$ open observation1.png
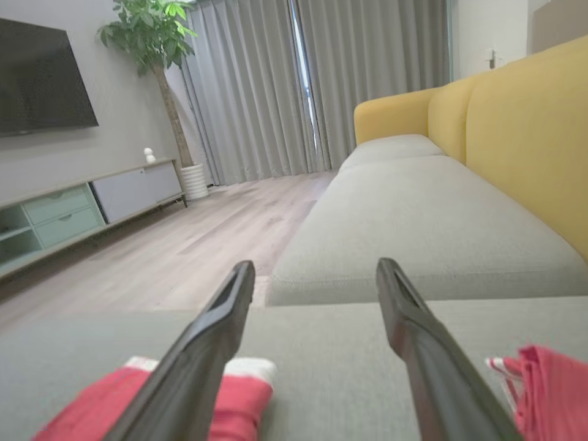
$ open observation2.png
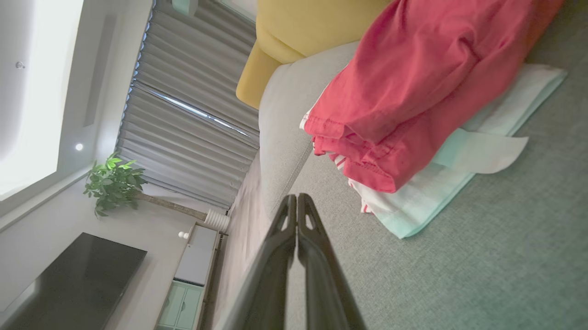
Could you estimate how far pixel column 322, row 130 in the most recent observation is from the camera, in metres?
0.19m
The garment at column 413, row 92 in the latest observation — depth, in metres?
0.12m
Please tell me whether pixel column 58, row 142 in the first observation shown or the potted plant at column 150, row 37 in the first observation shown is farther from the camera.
the potted plant at column 150, row 37 in the first observation shown
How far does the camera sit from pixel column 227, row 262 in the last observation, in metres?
2.52m
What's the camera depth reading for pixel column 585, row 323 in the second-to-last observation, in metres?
0.26m
